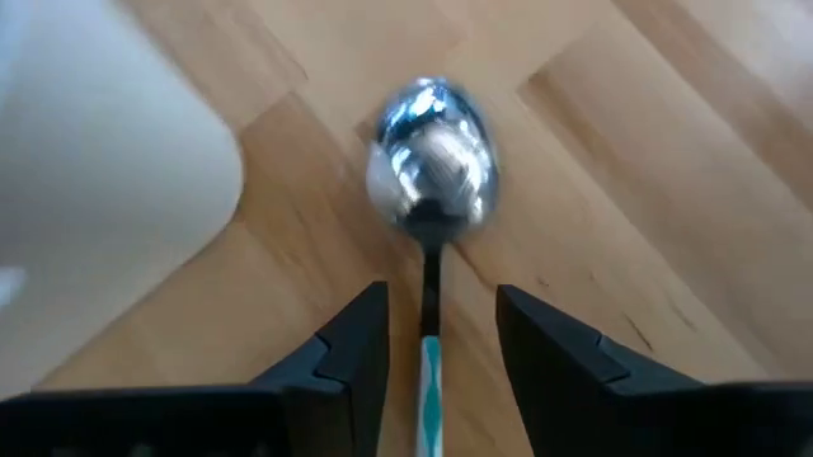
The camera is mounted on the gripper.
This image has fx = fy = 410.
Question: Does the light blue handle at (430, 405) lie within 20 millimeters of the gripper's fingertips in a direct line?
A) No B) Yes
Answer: A

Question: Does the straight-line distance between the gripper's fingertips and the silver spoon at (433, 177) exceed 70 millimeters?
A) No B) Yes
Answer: A

